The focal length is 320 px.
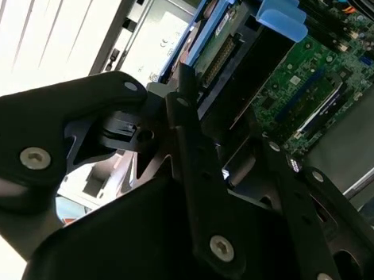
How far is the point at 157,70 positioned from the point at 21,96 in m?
0.26

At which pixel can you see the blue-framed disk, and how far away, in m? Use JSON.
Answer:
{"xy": [238, 50], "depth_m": 0.125}

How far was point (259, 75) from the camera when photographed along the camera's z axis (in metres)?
0.13

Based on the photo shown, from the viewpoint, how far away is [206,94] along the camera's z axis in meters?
0.13

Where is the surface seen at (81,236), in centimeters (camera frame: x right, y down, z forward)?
(-2.1, 1.9, 6.3)

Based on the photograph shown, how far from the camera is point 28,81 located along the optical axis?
0.53 meters

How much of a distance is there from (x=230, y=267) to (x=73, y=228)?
0.107ft

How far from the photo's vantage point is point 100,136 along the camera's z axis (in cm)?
10.5

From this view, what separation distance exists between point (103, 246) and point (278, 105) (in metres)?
0.47

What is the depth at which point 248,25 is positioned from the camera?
0.398 ft

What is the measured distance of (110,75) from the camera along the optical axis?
10.8 centimetres

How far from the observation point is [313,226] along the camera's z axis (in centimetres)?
8.7

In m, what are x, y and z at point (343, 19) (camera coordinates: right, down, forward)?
(0.210, -0.162, 0.409)

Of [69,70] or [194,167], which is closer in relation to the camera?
[194,167]

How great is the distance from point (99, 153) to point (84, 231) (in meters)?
0.04

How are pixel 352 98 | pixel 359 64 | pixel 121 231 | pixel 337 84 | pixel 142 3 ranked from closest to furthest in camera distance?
1. pixel 121 231
2. pixel 142 3
3. pixel 337 84
4. pixel 359 64
5. pixel 352 98

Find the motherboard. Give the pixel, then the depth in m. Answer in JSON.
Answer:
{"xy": [313, 80], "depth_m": 0.456}

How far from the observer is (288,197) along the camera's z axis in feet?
0.31

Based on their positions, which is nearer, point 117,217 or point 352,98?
point 117,217
